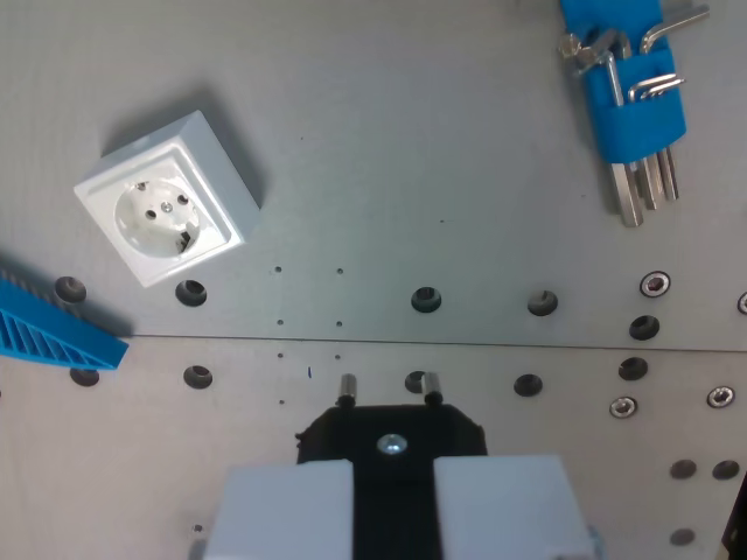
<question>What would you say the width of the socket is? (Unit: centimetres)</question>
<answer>Looks like 7.3 centimetres.</answer>
